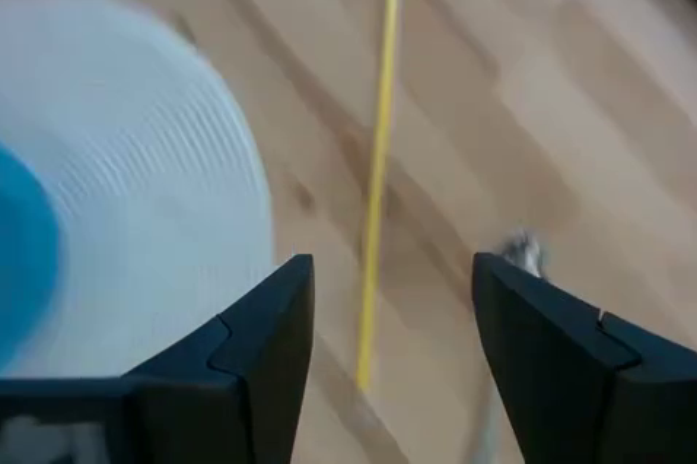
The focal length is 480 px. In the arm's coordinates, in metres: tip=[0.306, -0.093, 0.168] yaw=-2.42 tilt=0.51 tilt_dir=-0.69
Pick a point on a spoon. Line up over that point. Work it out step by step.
Spoon: pixel (519, 248)
Going straight down, the gripper lands at: (403, 273)
Error right in the picture ≈ 0.069 m
Error up in the picture ≈ 0.015 m
Picture right, in the arm's axes = (cos(yaw), sin(yaw)) = (cos(-2.42), sin(-2.42)) = (-0.751, -0.661)
Picture up, in the arm's axes = (-sin(yaw), cos(yaw)) = (0.661, -0.751)
Move = error right · picture right + error up · picture up = 0.069 · (-0.751, -0.661) + 0.015 · (0.661, -0.751) = (-0.042, -0.057) m
Target = tip + move = (0.306, -0.093) + (-0.042, -0.057) = (0.264, -0.150) m
Length of the move = √((-0.042)² + (-0.057)²) = 0.071 m
Lined up before moving (within 0.02 m)? 0.071 ≥ 0.02, so no
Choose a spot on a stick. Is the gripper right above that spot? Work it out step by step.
Stick: pixel (376, 188)
Going straight down, the gripper lands at: (403, 273)
Error right in the picture ≈ -0.016 m
Error up in the picture ≈ 0.053 m
Picture right, in the arm's axes = (cos(yaw), sin(yaw)) = (cos(-2.42), sin(-2.42)) = (-0.751, -0.661)
Picture up, in the arm's axes = (-sin(yaw), cos(yaw)) = (0.661, -0.751)
Move = error right · picture right + error up · picture up = -0.016 · (-0.751, -0.661) + 0.053 · (0.661, -0.751) = (0.047, -0.029) m
Target = tip + move = (0.306, -0.093) + (0.047, -0.029) = (0.353, -0.122) m
Length of the move = √(0.047² + (-0.029)²) = 0.055 m
Lined up (within 0.02 m)? 0.055 ≥ 0.02, so no
